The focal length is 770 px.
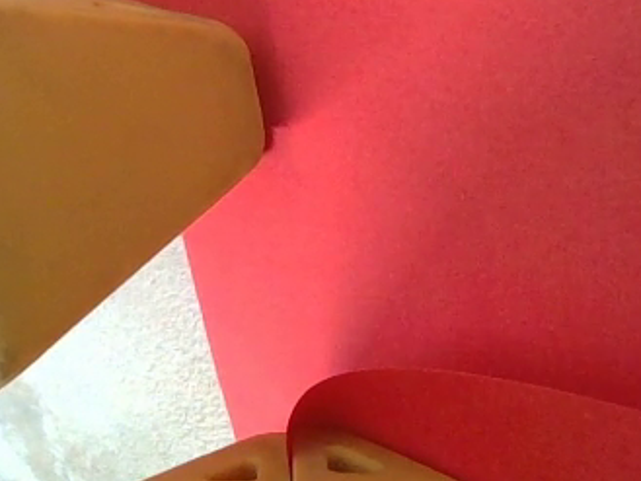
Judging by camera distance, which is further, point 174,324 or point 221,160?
point 174,324

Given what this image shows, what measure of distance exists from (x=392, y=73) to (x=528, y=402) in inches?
1.30

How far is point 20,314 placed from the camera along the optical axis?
0.213 feet

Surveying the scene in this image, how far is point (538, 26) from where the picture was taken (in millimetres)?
61

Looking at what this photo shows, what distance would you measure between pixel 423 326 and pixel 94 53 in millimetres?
44

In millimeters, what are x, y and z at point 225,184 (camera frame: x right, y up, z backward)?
(-10, 6, -82)

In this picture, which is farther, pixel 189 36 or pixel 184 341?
pixel 184 341

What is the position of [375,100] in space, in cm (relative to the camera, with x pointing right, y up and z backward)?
(0.5, 1.4, -7.6)

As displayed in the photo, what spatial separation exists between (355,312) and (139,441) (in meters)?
0.08

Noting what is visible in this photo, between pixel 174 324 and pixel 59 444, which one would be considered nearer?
pixel 174 324

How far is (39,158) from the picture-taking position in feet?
0.21

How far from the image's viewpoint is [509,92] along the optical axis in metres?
0.07

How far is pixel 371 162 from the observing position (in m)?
0.08

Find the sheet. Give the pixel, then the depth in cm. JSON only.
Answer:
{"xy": [589, 76], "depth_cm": 6.0}

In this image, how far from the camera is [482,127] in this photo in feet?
0.23

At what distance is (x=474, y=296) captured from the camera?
0.08 m

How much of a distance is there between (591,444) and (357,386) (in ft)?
0.08

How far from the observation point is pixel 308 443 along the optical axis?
8.8 centimetres
